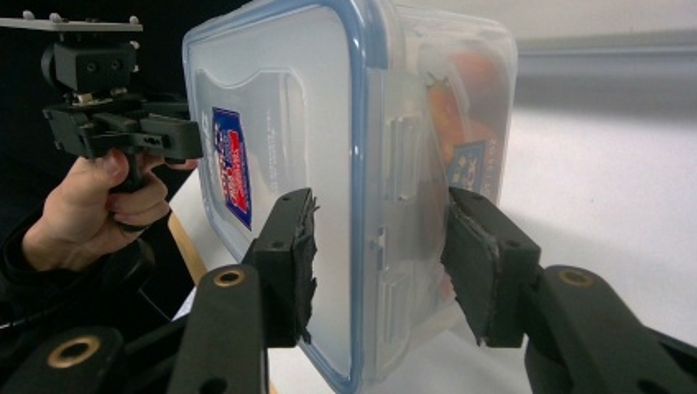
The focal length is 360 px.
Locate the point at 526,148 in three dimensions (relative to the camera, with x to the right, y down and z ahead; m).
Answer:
(0.100, -0.027, 0.200)

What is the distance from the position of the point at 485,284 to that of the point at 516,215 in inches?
4.86

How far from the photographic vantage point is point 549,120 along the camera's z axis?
0.199m

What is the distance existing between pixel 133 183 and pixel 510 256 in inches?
12.23

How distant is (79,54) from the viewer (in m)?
0.246

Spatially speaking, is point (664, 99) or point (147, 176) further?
point (147, 176)

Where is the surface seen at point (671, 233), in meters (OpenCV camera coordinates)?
(0.130, 0.015, 0.142)

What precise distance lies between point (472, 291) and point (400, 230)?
22 mm

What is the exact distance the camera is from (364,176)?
0.272ft

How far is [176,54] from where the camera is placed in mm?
1103

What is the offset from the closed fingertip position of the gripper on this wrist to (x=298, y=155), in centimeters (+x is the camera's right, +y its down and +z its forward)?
(-2.7, -2.2, 2.1)

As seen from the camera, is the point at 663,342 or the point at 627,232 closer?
the point at 663,342

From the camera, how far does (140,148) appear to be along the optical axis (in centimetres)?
23.9

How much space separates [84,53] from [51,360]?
27.2 cm

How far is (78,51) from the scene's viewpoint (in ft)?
0.808

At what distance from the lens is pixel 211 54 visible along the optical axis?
0.683ft

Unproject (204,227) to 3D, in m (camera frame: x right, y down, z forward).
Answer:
(-0.156, 0.034, 0.388)

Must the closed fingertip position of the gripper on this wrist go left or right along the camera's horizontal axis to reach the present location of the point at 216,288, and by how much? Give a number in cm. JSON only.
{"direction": "left", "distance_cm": 3.3}

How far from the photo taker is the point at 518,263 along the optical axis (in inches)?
2.83

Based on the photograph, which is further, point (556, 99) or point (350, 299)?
point (556, 99)

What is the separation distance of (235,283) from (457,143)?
0.236ft

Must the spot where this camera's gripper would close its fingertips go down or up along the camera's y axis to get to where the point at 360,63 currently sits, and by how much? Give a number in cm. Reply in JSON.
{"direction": "up", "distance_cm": 3.6}

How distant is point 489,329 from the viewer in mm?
77

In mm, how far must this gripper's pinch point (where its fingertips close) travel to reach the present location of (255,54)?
97

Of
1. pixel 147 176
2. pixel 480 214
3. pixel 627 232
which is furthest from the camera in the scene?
pixel 147 176

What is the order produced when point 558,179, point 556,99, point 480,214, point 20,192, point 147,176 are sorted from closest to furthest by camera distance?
point 480,214 → point 558,179 → point 556,99 → point 147,176 → point 20,192

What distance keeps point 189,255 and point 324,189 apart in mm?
338
